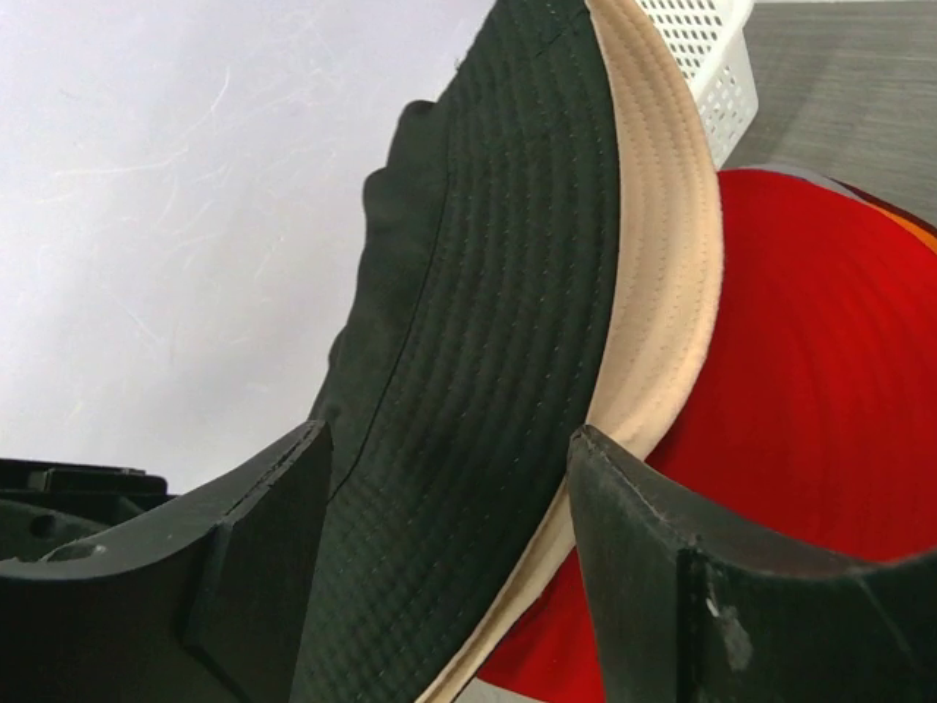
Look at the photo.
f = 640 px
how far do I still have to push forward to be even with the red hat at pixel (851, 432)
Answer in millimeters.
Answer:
19
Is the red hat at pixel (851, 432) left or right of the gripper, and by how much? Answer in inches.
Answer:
right: 4.7
